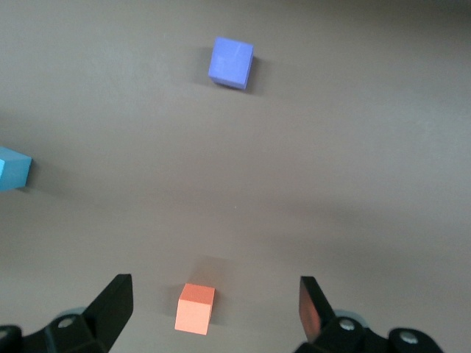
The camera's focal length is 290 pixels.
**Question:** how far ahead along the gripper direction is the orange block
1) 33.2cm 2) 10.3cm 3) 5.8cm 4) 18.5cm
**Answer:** 1

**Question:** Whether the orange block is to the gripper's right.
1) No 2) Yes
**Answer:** 1

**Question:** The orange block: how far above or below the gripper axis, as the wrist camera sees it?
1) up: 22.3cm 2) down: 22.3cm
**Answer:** 2

